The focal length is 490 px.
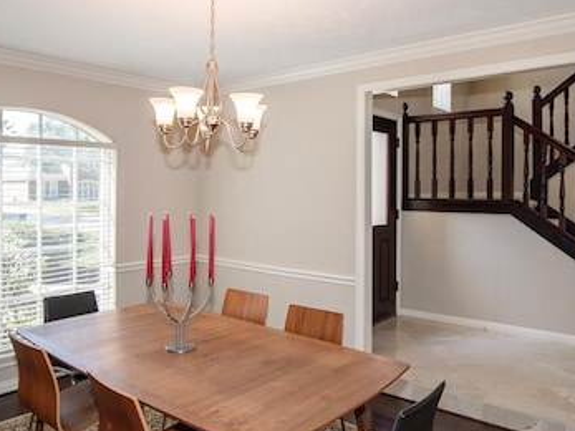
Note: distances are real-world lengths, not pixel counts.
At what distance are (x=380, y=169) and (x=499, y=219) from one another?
129cm

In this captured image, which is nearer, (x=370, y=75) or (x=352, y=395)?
(x=352, y=395)

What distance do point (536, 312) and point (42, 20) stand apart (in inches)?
196

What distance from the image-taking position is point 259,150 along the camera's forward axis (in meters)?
4.46

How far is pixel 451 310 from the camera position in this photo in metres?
5.57

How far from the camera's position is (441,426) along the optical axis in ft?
11.2

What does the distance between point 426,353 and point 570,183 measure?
2.34m

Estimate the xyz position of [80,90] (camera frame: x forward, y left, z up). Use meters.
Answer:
(3.92, 1.75, 1.05)

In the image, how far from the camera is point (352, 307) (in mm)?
3948

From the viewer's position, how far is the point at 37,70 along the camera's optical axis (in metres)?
3.62

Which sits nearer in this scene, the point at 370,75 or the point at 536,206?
the point at 370,75

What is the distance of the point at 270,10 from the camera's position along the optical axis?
273 cm

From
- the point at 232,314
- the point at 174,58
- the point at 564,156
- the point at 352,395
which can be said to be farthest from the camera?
the point at 564,156

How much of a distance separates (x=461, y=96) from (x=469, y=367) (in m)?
3.73

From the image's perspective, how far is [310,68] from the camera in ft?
13.2

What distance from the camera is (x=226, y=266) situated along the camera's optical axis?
15.6 ft

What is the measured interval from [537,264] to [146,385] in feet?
14.1

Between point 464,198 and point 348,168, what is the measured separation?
6.70 ft

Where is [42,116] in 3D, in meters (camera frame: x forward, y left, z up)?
(3.73, 1.98, 0.79)

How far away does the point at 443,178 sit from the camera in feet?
19.4

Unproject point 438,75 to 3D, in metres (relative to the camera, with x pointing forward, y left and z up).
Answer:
(3.47, -1.04, 0.98)

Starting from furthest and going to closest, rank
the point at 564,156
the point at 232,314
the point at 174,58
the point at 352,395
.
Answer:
the point at 564,156 > the point at 174,58 > the point at 232,314 > the point at 352,395

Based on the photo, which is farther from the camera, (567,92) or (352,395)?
(567,92)
